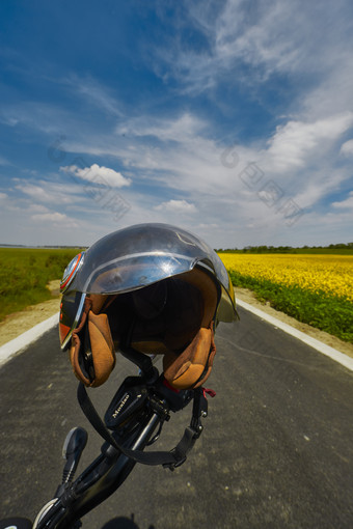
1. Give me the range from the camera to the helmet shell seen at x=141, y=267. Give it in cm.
about 39.0 centimeters
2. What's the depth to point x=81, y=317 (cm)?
about 42.1 centimeters
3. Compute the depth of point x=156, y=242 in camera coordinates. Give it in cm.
about 41.4 centimeters
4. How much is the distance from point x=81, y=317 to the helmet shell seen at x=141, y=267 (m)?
about 0.120 meters
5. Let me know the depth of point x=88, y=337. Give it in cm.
about 43.0 centimeters
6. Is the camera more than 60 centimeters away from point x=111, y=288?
no
